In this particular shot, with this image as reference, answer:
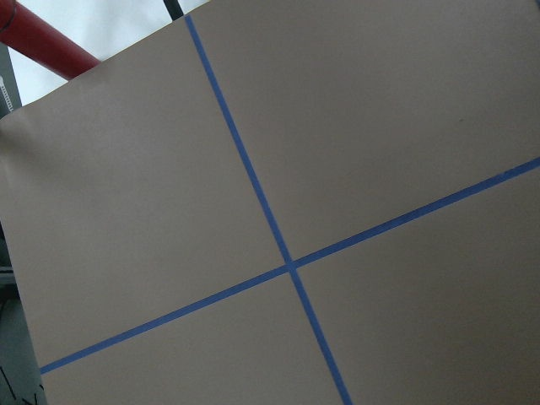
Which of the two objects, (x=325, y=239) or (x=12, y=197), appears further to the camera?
(x=12, y=197)

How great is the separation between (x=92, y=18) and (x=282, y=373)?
721mm

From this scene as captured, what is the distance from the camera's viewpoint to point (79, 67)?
0.664 meters

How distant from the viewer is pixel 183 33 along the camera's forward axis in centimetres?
57.9

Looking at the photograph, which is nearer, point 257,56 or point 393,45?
point 393,45

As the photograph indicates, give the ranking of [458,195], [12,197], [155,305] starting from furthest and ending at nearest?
[12,197], [155,305], [458,195]

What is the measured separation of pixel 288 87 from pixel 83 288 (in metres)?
0.404

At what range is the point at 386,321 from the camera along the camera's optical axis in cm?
45.5

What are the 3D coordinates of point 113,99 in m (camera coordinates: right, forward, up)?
(-0.238, 0.595, 0.159)

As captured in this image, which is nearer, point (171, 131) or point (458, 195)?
point (458, 195)

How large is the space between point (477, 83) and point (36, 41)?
61.7 cm

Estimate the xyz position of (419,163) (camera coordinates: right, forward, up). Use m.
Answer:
(0.179, 0.470, 0.050)

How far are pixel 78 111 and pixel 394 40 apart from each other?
473mm

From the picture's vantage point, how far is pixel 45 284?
22.82 inches

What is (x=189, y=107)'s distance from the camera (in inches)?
22.02

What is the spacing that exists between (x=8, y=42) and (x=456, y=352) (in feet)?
2.354

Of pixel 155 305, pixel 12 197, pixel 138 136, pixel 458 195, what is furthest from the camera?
pixel 12 197

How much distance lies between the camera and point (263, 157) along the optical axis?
52.1 centimetres

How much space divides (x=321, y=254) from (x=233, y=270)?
11.6 centimetres

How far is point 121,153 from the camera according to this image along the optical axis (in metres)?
0.578

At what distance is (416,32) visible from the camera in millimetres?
492

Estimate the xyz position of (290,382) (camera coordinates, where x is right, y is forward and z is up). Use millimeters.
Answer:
(25, 473, -215)

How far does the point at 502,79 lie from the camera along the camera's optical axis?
459mm
